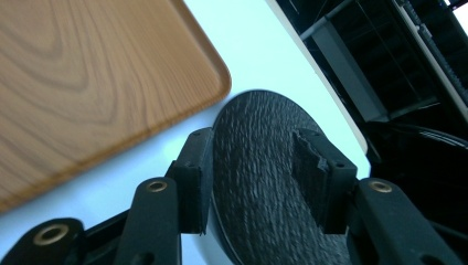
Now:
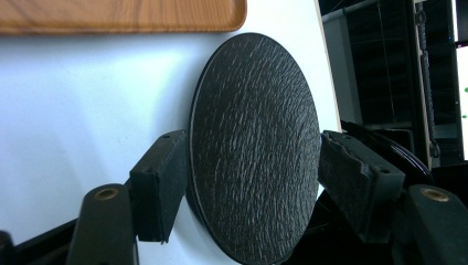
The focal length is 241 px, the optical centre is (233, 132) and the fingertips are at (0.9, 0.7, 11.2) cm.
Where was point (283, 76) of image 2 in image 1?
[281, 115]
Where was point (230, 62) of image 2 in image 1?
[229, 125]
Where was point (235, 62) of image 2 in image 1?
[234, 123]
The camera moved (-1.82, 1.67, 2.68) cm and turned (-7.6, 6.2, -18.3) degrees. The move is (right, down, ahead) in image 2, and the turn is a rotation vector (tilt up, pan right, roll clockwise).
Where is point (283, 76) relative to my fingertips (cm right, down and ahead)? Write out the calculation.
Same point in image 1: (281, 115)
Lens distortion: small
Corrected for the turn = (281, 115) rotated by (7.6, -6.2, 18.3) degrees = (263, 95)
Parallax in x = 263 - 283 = -20 px
Pixels from centre = 263 - 233 = 30 px
Depth = (focal length × move right - pixels from centre × move ahead) / parallax = (241 × (-1.82) - 30 × 2.68) / (-20) = (-438.62 - 80.4) / (-20) = -519.02 / (-20) = 26.0 cm
Right of the camera = (x - centre x) × depth / focal length = (283 - 233) × 26.0 / 241 = 5.4 cm
Down from the camera = (y - centre y) × depth / focal length = (76 - 132) × 26.0 / 241 = -6.0 cm
Offset = (right, down, depth) - fingertips = (5.4, -6.0, 26.0) - (0.9, 0.7, 11.2) = (4.5, -6.7, 14.8) cm
Between the fingers? no
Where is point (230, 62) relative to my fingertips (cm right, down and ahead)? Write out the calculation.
Same point in image 1: (229, 125)
Lens distortion: small
Corrected for the turn = (229, 125) rotated by (7.6, -6.2, 18.3) degrees = (211, 88)
Parallax in y = 88 - 62 = 26 px
Pixels from centre = 88 - 132 = -44 px
Depth = (focal length × move down - pixels from centre × move ahead) / parallax = (241 × 1.67 - (-44) × 2.68) / 26 = (402.47 - (-117.92)) / 26 = 520.39 / 26 = 20.0 cm
Right of the camera = (x - centre x) × depth / focal length = (230 - 233) × 20.0 / 241 = -0.2 cm
Down from the camera = (y - centre y) × depth / focal length = (62 - 132) × 20.0 / 241 = -5.8 cm
Offset = (right, down, depth) - fingertips = (-0.2, -5.8, 20.0) - (0.9, 0.7, 11.2) = (-1.1, -6.5, 8.8) cm
Between the fingers? no
